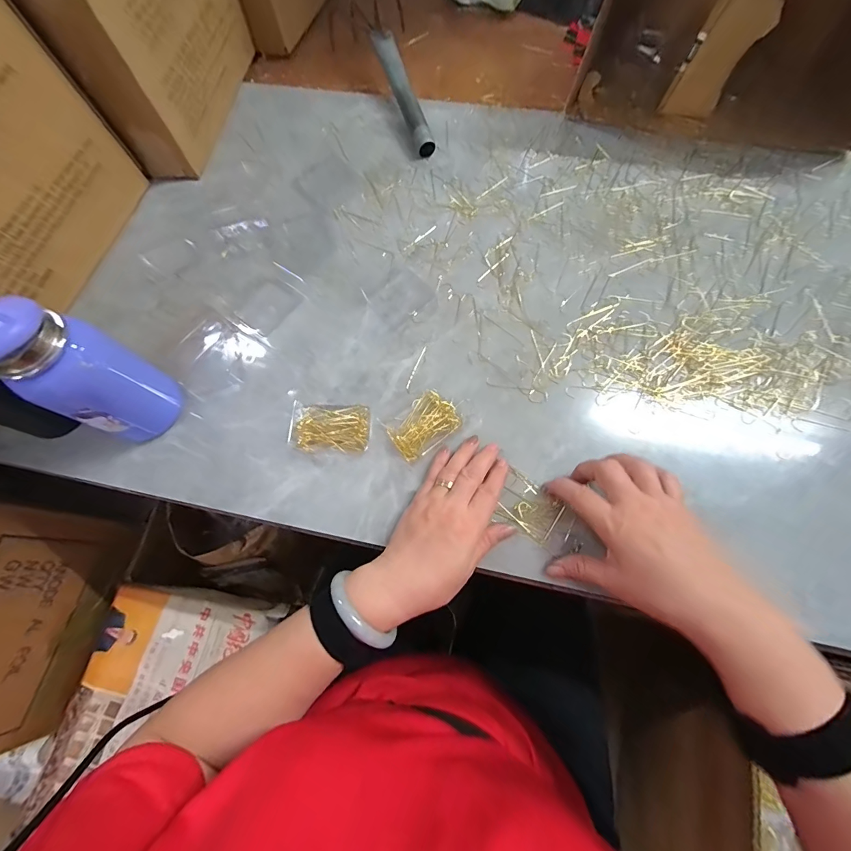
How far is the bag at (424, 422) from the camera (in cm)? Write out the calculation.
Edge pixels: (395, 449), (452, 403)
Actual size ≈ 7.1 cm
Apparent size = √((452 − 395)² + (449 − 403)²) = 73 px
Focal length ≈ 390 px
Distance from the camera = focal length × actual size / apparent size = 390 × 7.1 / 73 = 37.9 cm
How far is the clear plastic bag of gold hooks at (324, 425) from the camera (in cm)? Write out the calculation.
Edge pixels: (290, 427), (370, 429)
Actual size ≈ 7.9 cm
Apparent size = √((370 − 290)² + (429 − 427)²) = 80 px
Distance from the camera = focal length × actual size / apparent size = 390 × 7.9 / 80 = 38.5 cm
